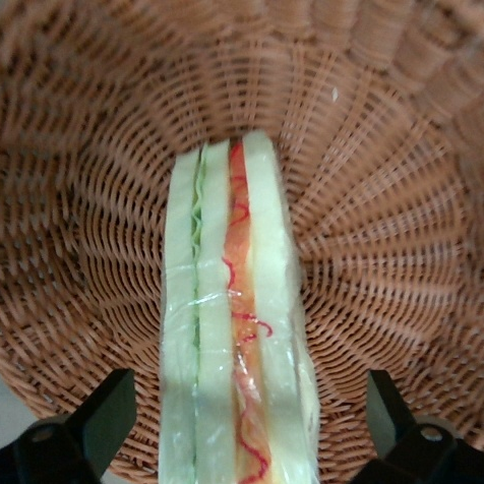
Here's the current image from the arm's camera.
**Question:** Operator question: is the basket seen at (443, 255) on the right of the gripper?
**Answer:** Yes.

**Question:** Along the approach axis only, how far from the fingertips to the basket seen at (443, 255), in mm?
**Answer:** 49 millimeters.

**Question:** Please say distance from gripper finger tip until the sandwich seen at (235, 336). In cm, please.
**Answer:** 3.2 centimeters.

